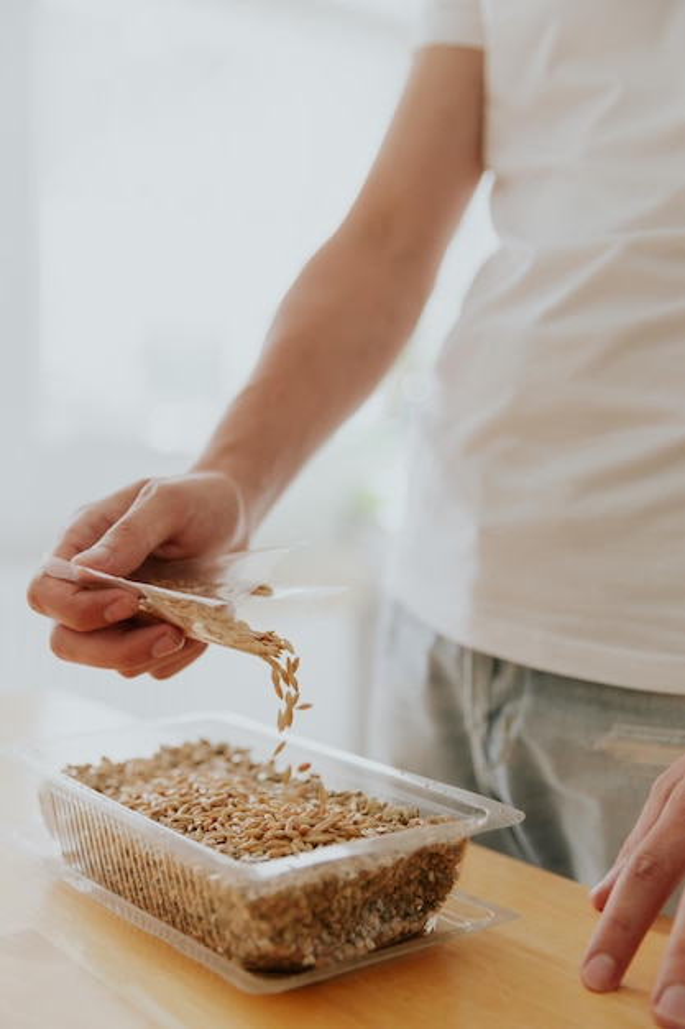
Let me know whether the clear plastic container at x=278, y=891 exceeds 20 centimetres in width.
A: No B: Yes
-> A
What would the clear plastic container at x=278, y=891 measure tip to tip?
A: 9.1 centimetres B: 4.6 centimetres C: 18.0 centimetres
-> C
